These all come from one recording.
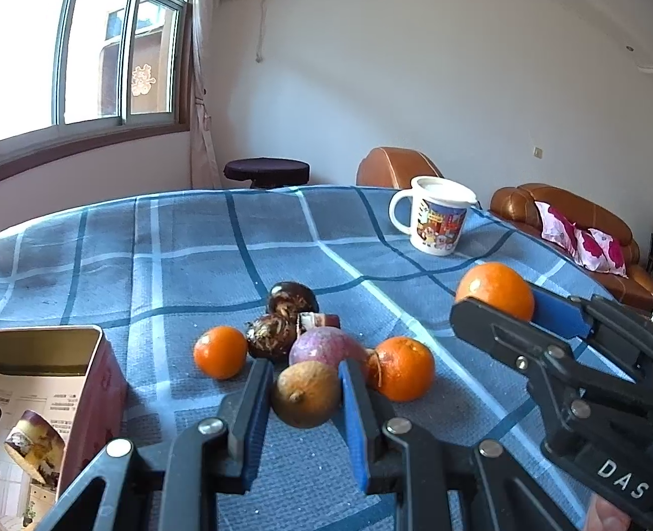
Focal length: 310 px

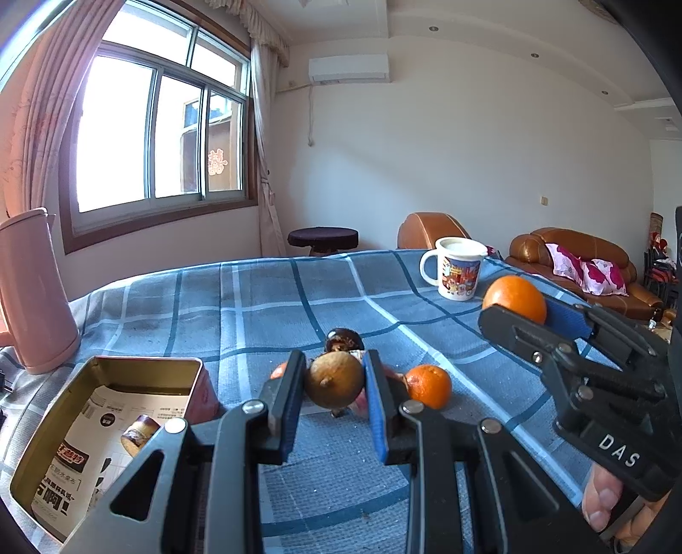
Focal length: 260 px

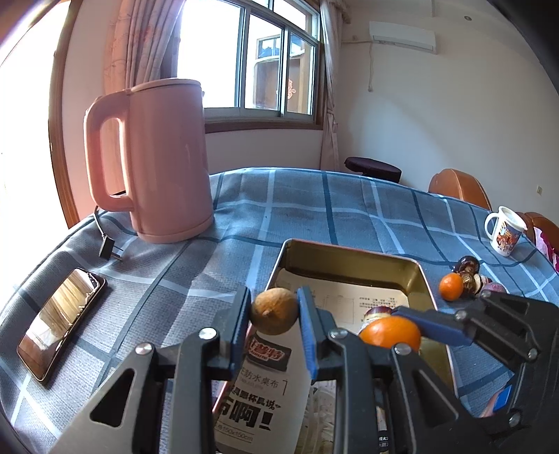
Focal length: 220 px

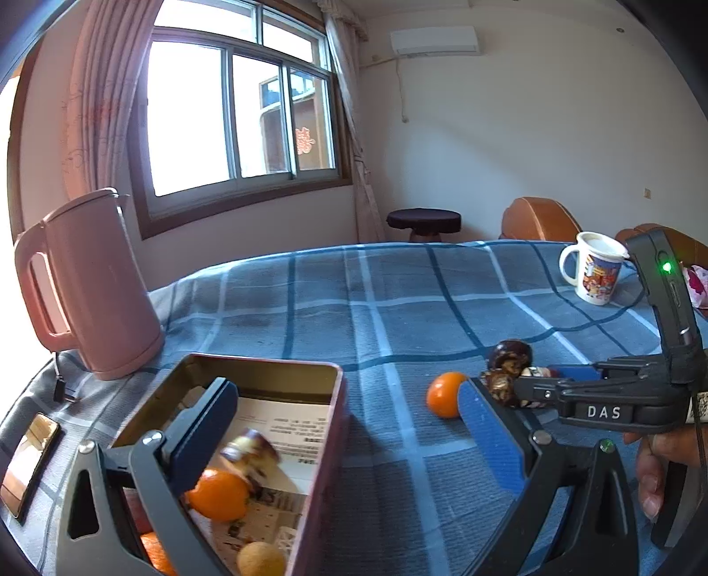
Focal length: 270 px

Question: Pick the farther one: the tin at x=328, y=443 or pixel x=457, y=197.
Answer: Pixel x=457, y=197.

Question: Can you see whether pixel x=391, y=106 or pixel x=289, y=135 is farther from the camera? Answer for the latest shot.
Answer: Pixel x=391, y=106.

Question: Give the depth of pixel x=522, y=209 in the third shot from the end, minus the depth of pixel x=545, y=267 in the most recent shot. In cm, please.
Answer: 170.9 cm.

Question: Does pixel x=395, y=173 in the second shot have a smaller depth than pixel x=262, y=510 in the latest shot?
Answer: No.

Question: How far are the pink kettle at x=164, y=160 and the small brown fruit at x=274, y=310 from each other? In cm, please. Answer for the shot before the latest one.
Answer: Around 24.2 cm.

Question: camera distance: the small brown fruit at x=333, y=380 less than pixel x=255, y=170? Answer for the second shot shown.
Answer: Yes.

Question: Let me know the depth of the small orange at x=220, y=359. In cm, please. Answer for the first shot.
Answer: Around 18.0 cm.

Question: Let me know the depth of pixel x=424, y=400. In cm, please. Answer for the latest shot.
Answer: Around 20.3 cm.

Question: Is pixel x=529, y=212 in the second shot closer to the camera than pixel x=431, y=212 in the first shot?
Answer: No.

